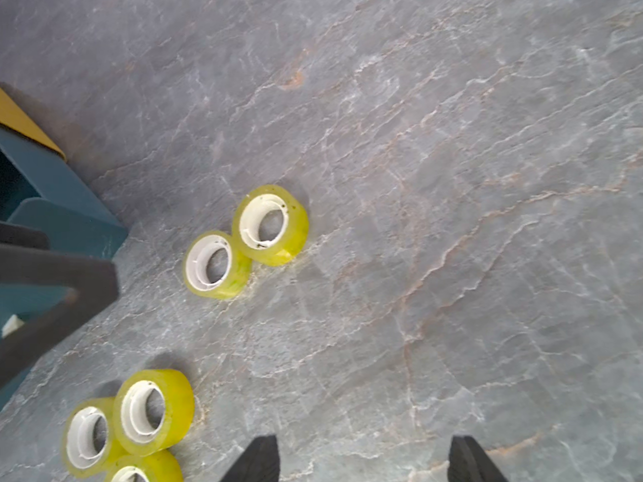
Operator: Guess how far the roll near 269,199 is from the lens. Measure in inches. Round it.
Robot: About 9 in.
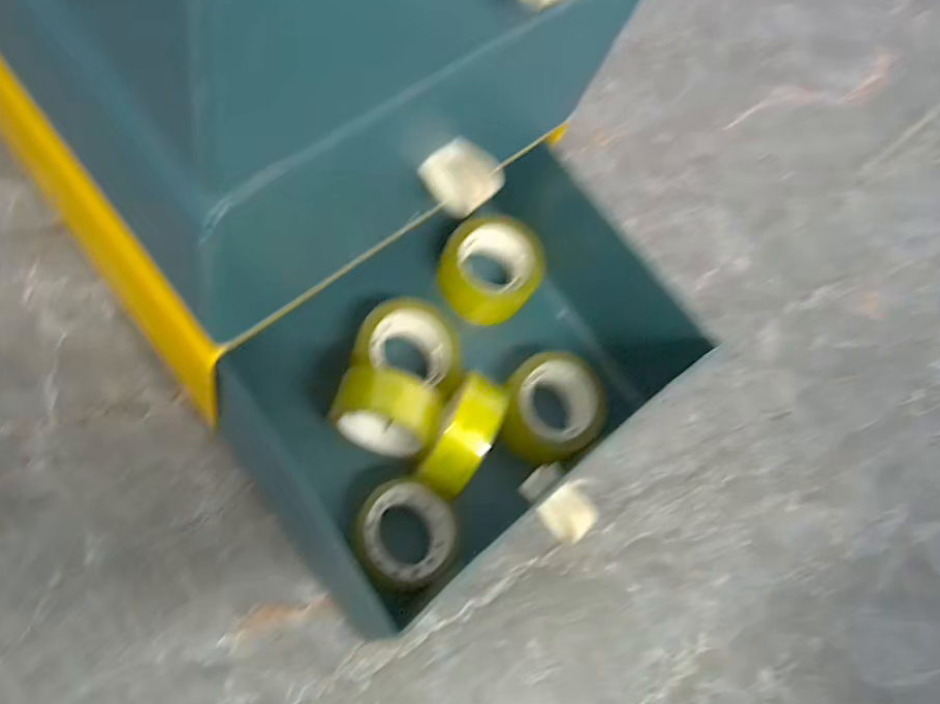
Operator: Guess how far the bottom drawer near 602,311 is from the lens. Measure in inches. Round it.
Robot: About 13 in.
